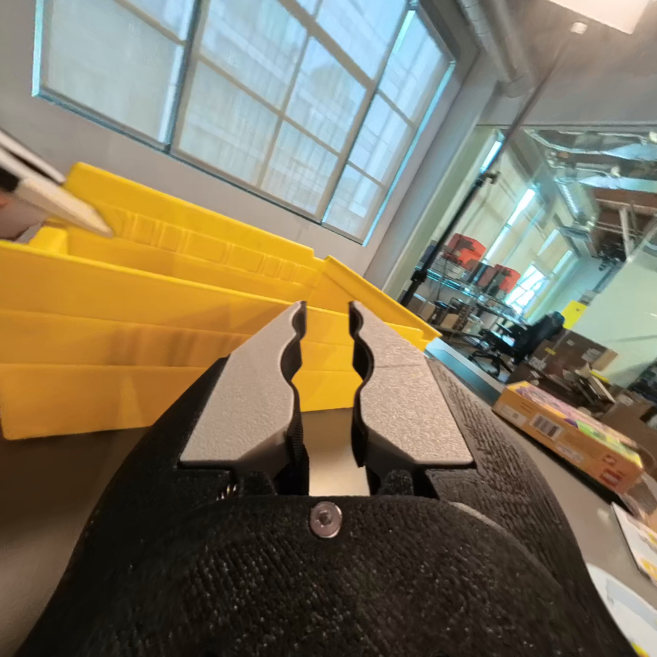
Prompt: Let me know whether point (x=491, y=372) is farther from the camera than 200 cm. Return a boolean.
Response: true

Prompt: Estimate the extra distance from the camera to point (x=87, y=217) compared with point (x=13, y=450).
Response: 10 cm

Prompt: I want to know how far point (x=645, y=253) is from the camera.
Response: 490 cm

Prompt: dist point (x=645, y=253) to point (x=197, y=172)?
Response: 720 cm

Prompt: Would you say point (x=384, y=201) or point (x=197, y=172) is farther from the camera?
Response: point (x=384, y=201)

Prompt: So how far away from us is point (x=346, y=258) in this picture?
Response: 352 cm

